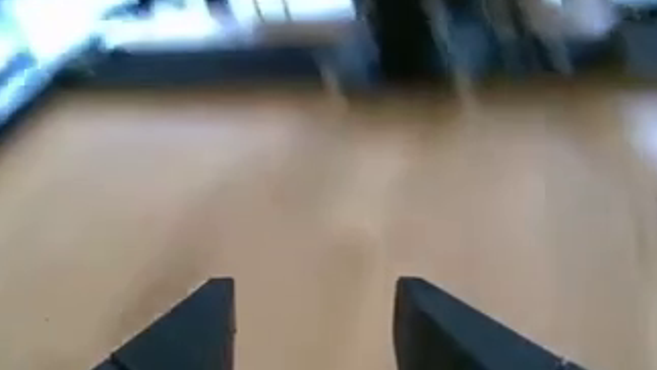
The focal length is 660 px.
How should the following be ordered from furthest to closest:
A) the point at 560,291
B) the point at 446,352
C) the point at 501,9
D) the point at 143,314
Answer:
1. the point at 501,9
2. the point at 143,314
3. the point at 560,291
4. the point at 446,352

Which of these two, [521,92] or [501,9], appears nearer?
[521,92]

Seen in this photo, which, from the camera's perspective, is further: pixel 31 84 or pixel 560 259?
pixel 31 84

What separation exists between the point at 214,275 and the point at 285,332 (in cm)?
7.1

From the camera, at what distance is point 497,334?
8.5 centimetres

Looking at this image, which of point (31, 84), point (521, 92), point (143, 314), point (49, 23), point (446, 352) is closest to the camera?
point (446, 352)

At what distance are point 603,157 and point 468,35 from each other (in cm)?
16.6

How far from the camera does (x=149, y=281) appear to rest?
41.3 cm

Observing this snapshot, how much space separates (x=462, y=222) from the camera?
0.407 metres

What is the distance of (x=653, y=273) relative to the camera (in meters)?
0.350

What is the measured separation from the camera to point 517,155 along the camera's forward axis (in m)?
0.449

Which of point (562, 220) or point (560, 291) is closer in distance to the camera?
point (560, 291)

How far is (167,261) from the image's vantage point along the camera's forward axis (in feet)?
1.402

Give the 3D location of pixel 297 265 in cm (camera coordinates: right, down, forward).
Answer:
(-2.0, 4.9, 40.2)

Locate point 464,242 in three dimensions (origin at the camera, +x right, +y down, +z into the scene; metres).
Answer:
(0.078, 0.034, 0.392)

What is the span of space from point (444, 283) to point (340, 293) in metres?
0.057

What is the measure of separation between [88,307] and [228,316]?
0.346 meters

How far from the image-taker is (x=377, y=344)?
343 mm

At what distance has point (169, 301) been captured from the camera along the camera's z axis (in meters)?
0.396

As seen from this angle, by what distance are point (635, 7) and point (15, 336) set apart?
515mm

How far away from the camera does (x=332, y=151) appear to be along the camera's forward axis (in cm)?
49.4

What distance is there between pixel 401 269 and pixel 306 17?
361mm

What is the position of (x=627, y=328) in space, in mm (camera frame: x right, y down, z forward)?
(141, 68, 327)
